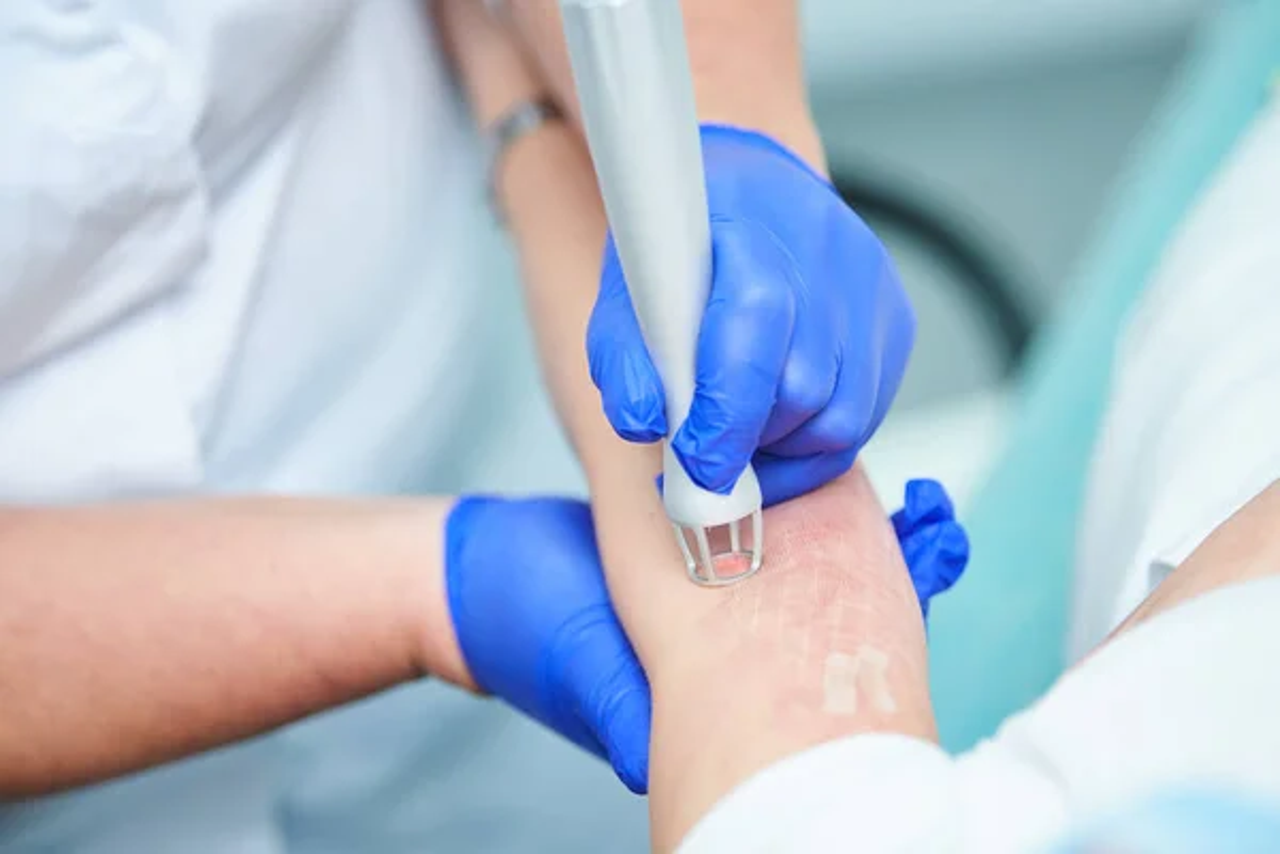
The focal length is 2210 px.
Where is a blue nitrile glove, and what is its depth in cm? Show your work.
Position in the image: (579, 628)
Endpoints: (455, 633), (963, 560)
Span in pixels = sqrt((963 - 455)^2 + (633 - 560)^2) = 513 px
Real span: about 17.0 cm
Distance = focal length * real span / span in pixels = 2210 * 17.0 / 513 = 73.2 cm
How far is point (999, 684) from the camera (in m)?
0.875
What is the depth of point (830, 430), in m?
0.681
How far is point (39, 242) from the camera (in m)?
0.754
